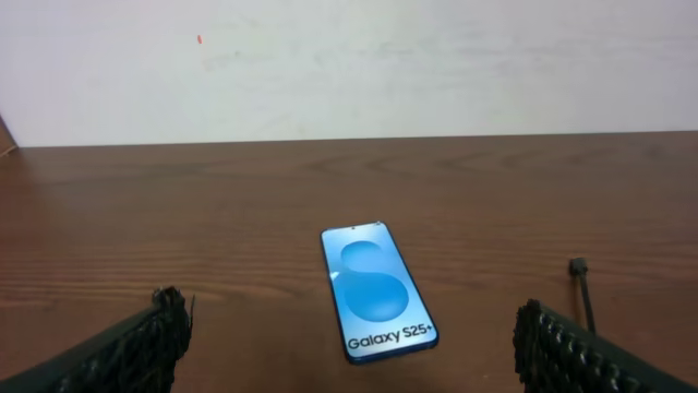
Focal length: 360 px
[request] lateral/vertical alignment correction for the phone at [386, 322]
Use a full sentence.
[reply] Lining up the fingers on the phone means moving them 0.029m to the right and 0.145m down.
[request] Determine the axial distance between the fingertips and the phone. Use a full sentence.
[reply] Along the gripper's pointing direction, the phone lies ahead of the fingertips by 0.142m.
